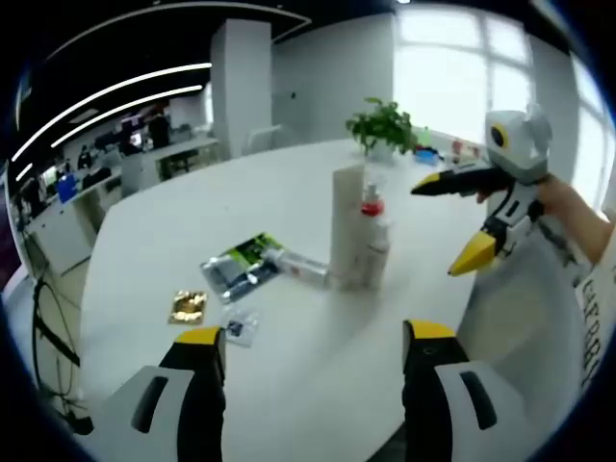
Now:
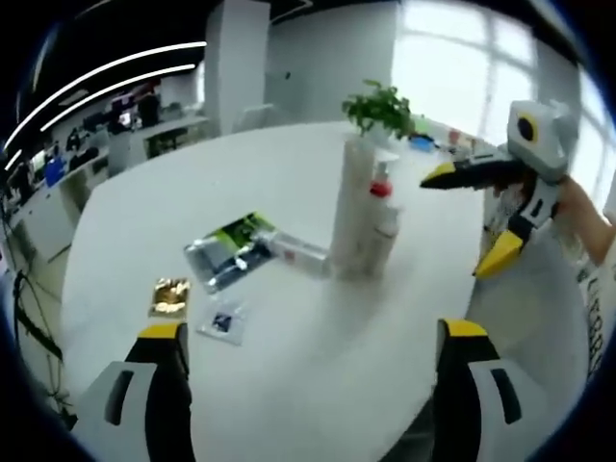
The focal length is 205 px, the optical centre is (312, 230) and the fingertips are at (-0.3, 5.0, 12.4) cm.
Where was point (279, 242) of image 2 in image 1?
[285, 259]
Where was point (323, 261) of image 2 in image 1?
[324, 275]
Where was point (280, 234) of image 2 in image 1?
[286, 252]
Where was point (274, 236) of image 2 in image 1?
[281, 254]
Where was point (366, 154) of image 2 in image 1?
[354, 179]
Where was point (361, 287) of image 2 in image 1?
[360, 297]
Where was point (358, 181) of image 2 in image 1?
[350, 203]
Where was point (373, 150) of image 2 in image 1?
[362, 175]
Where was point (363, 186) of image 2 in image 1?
[355, 207]
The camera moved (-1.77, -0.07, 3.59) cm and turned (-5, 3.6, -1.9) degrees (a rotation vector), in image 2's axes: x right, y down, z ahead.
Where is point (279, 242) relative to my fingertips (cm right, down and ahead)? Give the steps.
Same point in image 1: (285, 259)
Lens distortion: small
Corrected for the turn = (285, 259) rotated by (5, -3.6, 1.9) degrees = (271, 240)
Parallax in x = 271 - 279 = -8 px, too small to triangulate
Depth ≈ 29.4 cm
Right of the camera = (x - centre x) × depth / focal length = (279 - 312) × 29.4 / 205 = -4.7 cm
Down from the camera = (y - centre y) × depth / focal length = (242 - 230) × 29.4 / 205 = 1.7 cm
From the fingertips = (right, down, depth) - fingertips = (-4.7, 1.7, 29.4) - (-0.3, 5.0, 12.4) = (-4.4, -3.3, 17.0) cm
Is that point where the fingertips would close? no
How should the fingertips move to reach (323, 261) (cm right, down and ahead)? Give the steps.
Same point in image 1: (324, 275)
Lens distortion: too large to triangulate
Depth ≈ 27.6 cm
Right of the camera = (x - centre x) × depth / focal length = (323 - 312) × 27.6 / 205 = 1.5 cm
Down from the camera = (y - centre y) × depth / focal length = (261 - 230) × 27.6 / 205 = 4.2 cm
From the fingertips = (right, down, depth) - fingertips = (1.5, 4.2, 27.6) - (-0.3, 5.0, 12.4) = (1.8, -0.8, 15.2) cm
Is that point where the fingertips would close? no
